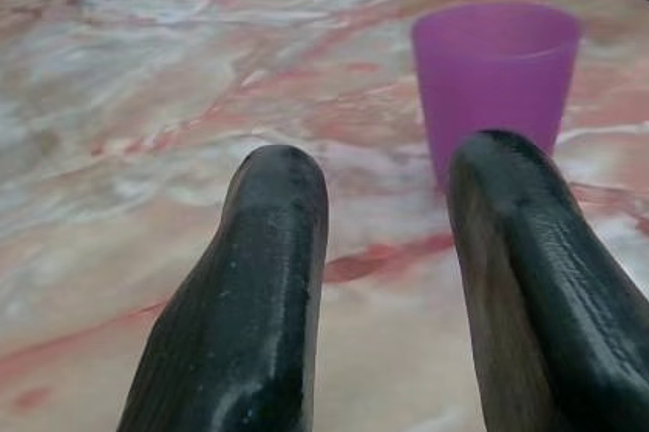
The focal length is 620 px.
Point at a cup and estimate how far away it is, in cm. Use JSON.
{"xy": [493, 84], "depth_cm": 24.1}
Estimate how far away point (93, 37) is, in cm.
58.9
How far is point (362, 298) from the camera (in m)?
0.24
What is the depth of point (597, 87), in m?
0.38
